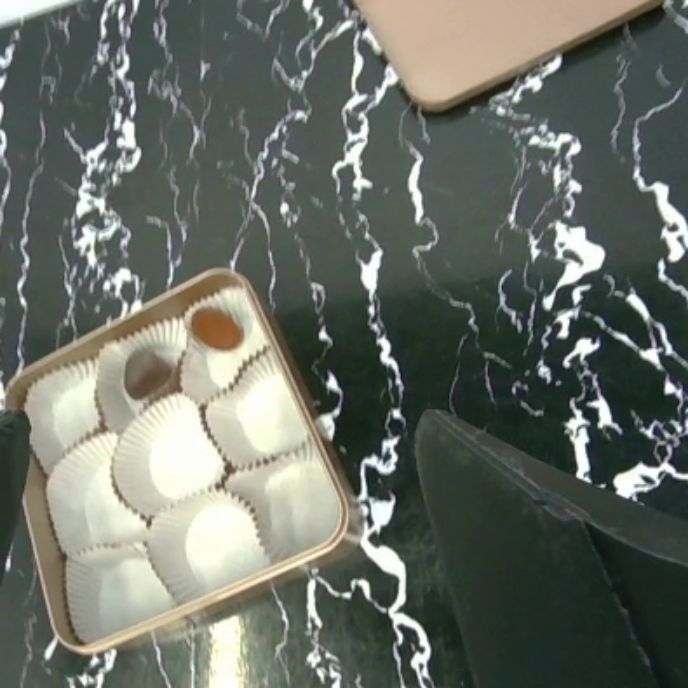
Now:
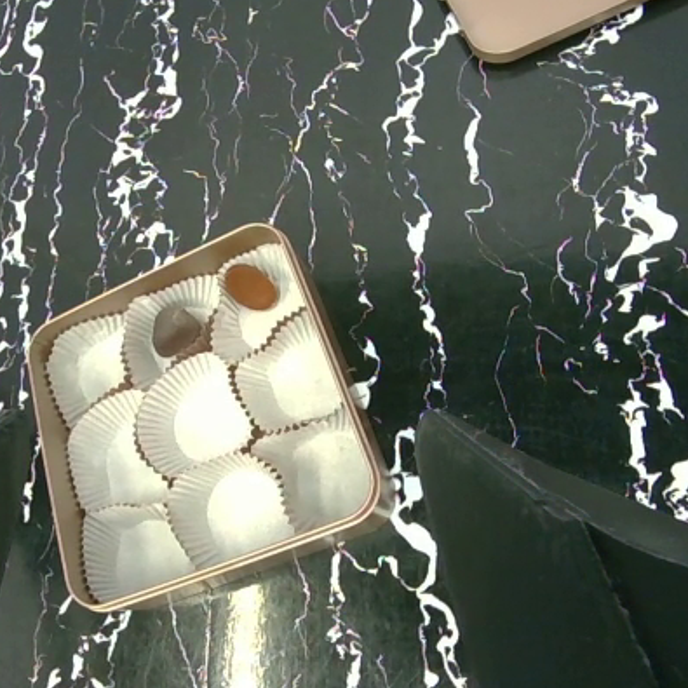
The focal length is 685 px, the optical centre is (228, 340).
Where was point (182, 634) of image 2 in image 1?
[167, 670]
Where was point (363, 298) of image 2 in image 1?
[323, 335]
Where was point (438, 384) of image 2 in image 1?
[397, 412]
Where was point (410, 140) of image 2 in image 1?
[358, 183]
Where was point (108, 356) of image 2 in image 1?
[82, 401]
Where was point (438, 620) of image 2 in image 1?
[410, 638]
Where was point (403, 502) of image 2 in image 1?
[371, 527]
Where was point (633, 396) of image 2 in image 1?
[575, 414]
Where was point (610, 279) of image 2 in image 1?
[548, 307]
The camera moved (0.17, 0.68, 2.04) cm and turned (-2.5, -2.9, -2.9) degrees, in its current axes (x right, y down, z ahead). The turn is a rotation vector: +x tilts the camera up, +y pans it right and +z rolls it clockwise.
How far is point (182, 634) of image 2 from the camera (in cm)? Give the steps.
Match in image 1: (167, 670)
Lens distortion: small
Corrected for the turn = (167, 670) rotated by (2.5, 2.9, 2.9) degrees = (187, 630)
Shift in x = 187 - 182 = 5 px, too small to triangulate
Depth by eye ~ 40.4 cm
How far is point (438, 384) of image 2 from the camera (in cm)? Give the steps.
Match in image 1: (397, 412)
Lens distortion: small
Corrected for the turn = (397, 412) rotated by (2.5, 2.9, 2.9) degrees = (430, 392)
Shift in x = 430 - 438 = -8 px, too small to triangulate
Depth by eye ~ 39.4 cm
